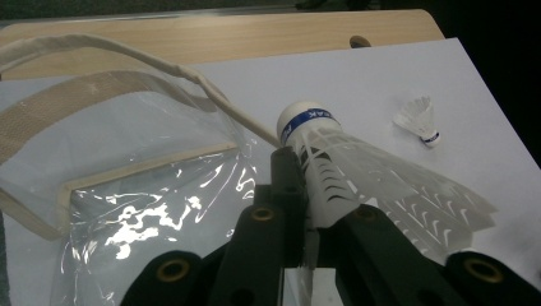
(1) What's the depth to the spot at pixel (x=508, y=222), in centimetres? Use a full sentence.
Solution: Measured from the camera, the spot at pixel (x=508, y=222) is 45.9cm away.
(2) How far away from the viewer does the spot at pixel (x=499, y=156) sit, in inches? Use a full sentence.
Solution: The estimated depth of the spot at pixel (x=499, y=156) from the camera is 20.0in.
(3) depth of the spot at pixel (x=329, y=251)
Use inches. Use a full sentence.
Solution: The estimated depth of the spot at pixel (x=329, y=251) from the camera is 3.0in.
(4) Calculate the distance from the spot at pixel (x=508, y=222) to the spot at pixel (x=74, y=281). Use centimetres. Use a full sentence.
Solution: A straight line from the spot at pixel (x=508, y=222) to the spot at pixel (x=74, y=281) would be 61.8cm long.
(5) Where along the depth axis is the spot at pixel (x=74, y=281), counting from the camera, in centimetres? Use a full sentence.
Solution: Along the camera's viewing axis, the spot at pixel (x=74, y=281) is 26.5cm out.
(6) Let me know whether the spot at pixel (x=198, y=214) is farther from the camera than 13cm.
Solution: Yes.
